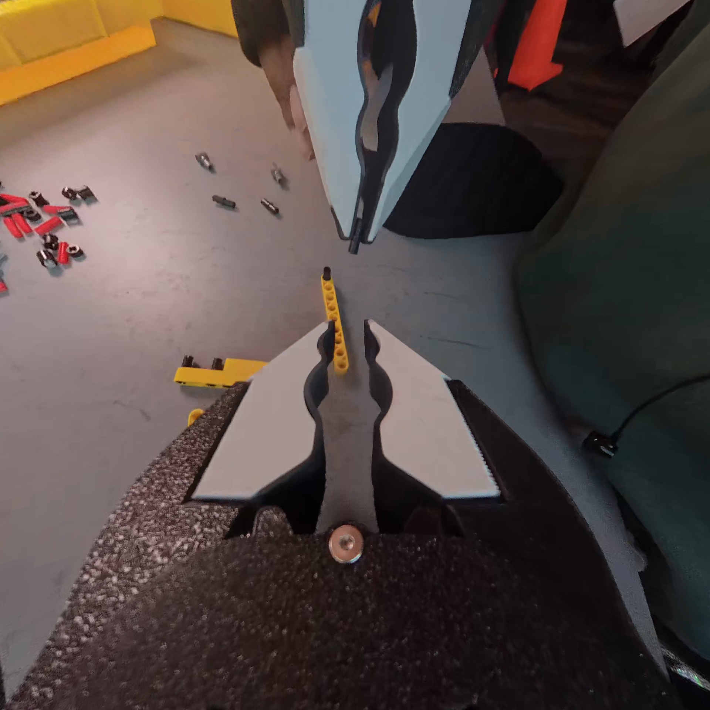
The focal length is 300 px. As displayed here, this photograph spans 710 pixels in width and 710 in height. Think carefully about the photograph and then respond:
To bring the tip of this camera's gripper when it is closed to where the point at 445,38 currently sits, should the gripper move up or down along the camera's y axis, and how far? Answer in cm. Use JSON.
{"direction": "up", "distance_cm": 10.5}

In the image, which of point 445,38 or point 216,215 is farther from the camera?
point 216,215

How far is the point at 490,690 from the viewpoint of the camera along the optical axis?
3.8 centimetres

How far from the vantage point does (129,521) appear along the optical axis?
2.31 inches

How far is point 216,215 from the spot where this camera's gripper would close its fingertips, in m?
0.153

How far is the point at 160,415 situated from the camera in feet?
0.522

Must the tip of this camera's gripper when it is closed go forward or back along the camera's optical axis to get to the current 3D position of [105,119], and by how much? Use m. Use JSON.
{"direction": "forward", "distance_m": 0.097}

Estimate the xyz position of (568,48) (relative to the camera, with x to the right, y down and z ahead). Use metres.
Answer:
(1.536, -2.207, 2.146)

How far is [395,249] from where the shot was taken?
0.231 meters

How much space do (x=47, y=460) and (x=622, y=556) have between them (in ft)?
0.975

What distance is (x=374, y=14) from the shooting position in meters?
0.208

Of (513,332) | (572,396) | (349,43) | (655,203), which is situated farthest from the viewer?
(513,332)

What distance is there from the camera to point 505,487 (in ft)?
0.215

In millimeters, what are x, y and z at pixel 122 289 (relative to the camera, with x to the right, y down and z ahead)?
(-145, -41, 187)

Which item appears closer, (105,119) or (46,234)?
(46,234)

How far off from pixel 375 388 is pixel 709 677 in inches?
8.80

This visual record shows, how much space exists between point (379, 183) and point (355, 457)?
0.441 feet

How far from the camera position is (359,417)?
17.2 cm

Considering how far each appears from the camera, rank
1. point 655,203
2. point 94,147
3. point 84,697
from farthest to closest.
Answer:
point 94,147
point 655,203
point 84,697

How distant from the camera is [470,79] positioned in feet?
1.189

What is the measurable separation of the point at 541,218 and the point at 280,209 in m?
0.215

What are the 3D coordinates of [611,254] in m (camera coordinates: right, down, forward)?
(0.131, -0.051, 0.152)

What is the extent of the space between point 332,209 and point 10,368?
0.190 metres

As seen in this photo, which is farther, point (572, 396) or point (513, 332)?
point (513, 332)

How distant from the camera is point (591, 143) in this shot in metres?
1.639

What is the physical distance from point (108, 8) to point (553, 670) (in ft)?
1.479

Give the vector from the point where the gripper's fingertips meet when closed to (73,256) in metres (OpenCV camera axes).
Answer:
(-0.180, -0.048, 0.038)
